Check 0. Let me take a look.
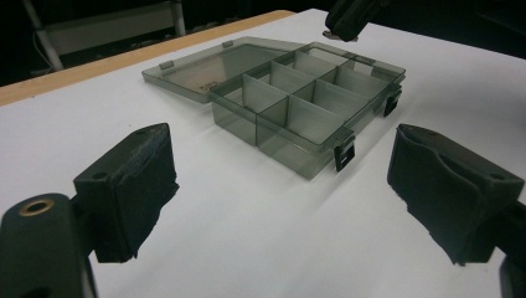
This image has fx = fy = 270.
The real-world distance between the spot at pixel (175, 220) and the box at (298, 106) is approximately 15.1 centimetres.
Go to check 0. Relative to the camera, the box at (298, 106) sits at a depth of 26.3 centimetres.
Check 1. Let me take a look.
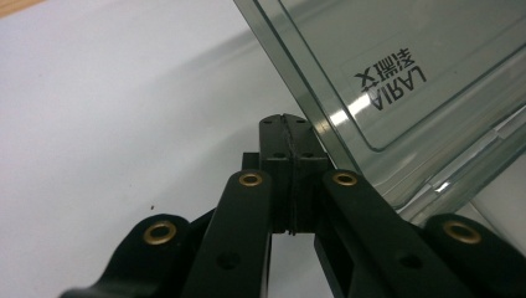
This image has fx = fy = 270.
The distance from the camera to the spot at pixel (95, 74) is 13.3 centimetres.
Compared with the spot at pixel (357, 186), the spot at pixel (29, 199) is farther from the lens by 3.7 centimetres.
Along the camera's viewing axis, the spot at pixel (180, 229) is 6.1 centimetres out.
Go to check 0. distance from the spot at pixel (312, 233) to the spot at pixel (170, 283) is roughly 10.1 centimetres
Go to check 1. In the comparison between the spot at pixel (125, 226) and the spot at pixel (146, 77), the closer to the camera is the spot at pixel (125, 226).
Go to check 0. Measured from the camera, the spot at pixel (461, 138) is 29.0 centimetres away.
